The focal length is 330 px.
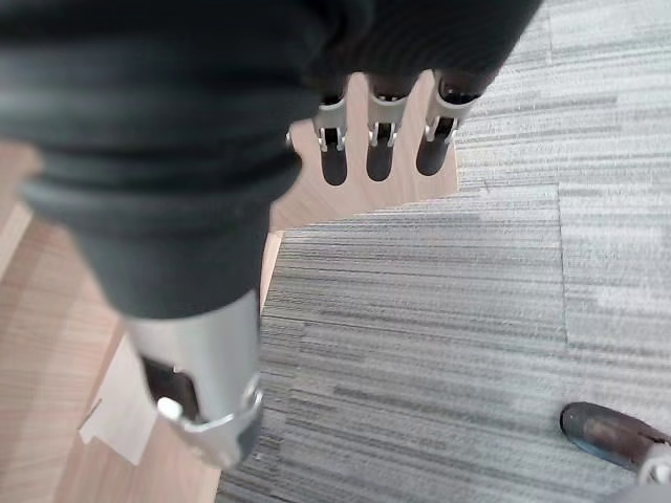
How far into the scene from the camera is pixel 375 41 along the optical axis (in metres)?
0.07

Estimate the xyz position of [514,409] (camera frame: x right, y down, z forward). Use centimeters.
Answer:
(28.3, 20.6, 48.3)

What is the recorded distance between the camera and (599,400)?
452 millimetres

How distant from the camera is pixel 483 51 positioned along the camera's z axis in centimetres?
7.2

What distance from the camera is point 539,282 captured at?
0.54 meters

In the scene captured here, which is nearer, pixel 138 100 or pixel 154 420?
pixel 138 100

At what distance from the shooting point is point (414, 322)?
22.77 inches

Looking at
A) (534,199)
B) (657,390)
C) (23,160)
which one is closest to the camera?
(23,160)

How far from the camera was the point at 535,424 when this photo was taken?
18.44 inches

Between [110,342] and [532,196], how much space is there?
2.842 ft

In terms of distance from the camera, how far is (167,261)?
0.06 meters

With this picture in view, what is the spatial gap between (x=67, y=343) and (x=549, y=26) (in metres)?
1.19

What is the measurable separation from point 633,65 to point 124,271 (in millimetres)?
936

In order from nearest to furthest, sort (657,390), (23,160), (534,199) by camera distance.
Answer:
(23,160) → (657,390) → (534,199)

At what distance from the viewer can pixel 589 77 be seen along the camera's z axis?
64.6 centimetres

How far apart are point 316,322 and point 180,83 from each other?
1.994 ft

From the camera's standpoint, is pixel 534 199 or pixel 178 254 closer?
pixel 178 254

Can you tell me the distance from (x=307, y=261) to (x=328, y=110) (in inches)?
22.10

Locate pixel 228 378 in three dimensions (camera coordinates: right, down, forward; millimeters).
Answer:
(-22, 27, 80)

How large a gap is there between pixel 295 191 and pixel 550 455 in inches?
21.74

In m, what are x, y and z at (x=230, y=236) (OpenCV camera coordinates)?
(-0.017, -0.006, 0.063)

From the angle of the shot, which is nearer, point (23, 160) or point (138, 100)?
point (138, 100)

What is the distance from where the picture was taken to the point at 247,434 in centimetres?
9.3
